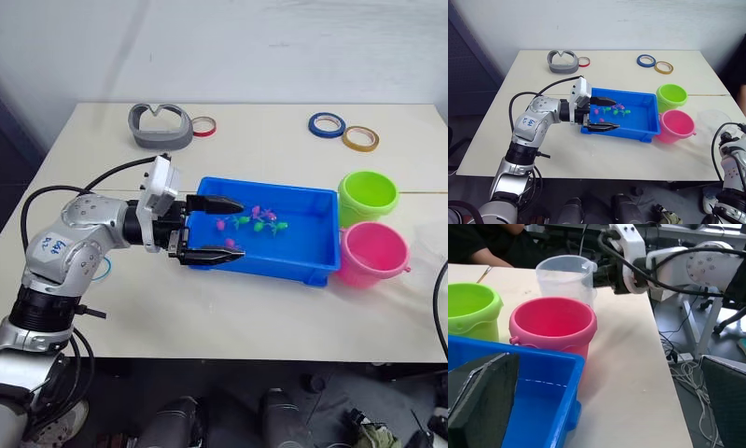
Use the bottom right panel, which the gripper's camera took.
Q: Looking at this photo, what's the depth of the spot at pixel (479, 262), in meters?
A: approx. 0.941 m
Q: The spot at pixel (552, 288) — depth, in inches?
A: approx. 17.2 in
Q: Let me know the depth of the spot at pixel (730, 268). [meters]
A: approx. 0.359 m
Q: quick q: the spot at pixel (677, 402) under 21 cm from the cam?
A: no
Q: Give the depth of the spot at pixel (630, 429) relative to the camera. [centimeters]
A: approx. 33.5 cm
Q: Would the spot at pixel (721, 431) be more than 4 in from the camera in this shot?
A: no
